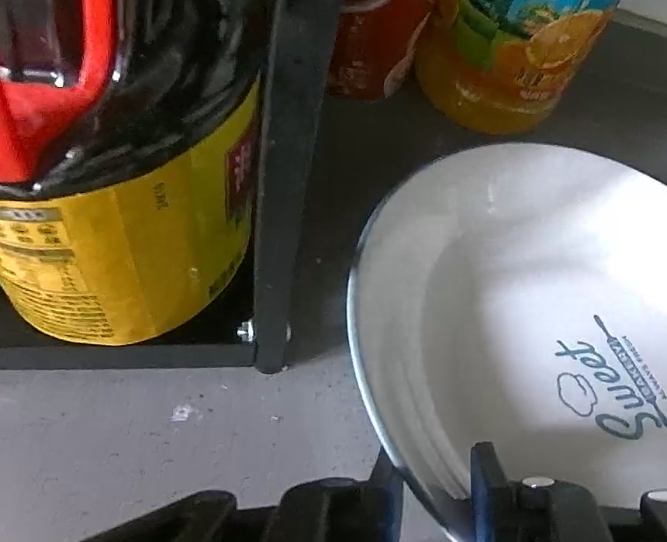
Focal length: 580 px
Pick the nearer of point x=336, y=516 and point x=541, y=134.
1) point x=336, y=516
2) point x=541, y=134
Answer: 1)
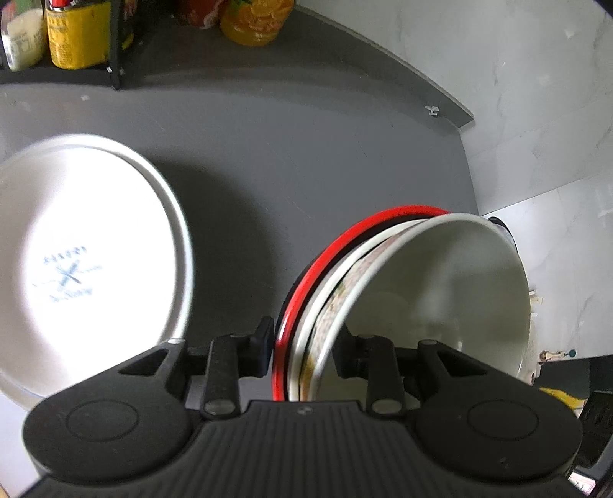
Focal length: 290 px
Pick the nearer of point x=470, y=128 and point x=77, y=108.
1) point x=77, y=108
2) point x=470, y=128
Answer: 1)
